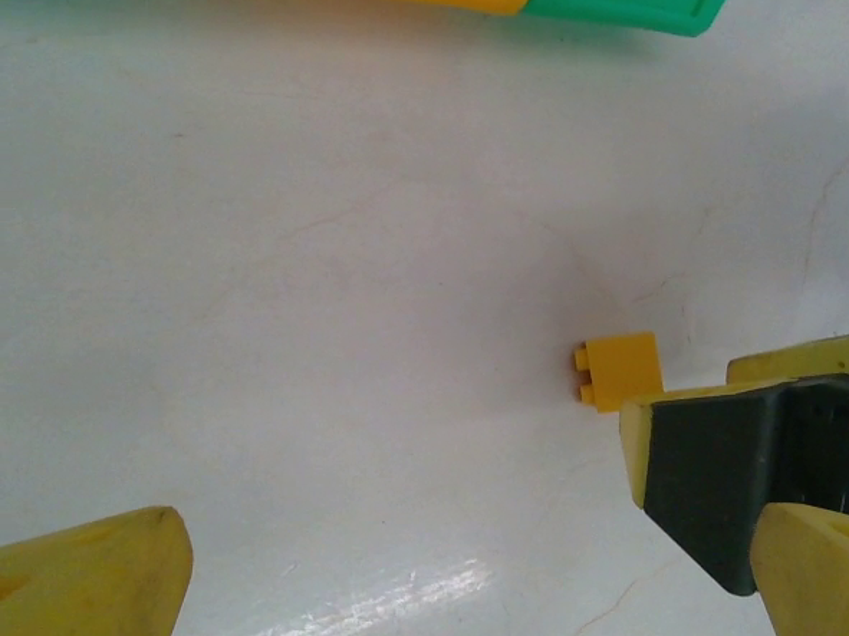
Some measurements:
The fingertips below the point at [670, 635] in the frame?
No.
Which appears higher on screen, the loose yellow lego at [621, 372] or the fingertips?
The loose yellow lego at [621, 372].
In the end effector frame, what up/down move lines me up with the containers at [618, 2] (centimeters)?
up 9.3
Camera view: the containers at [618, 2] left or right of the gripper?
right
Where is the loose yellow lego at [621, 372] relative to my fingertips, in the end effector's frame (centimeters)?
right 6.7, down 5.2, forward 14.1
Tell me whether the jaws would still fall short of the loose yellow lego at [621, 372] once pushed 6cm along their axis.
Yes.
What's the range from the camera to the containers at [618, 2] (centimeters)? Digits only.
23.9
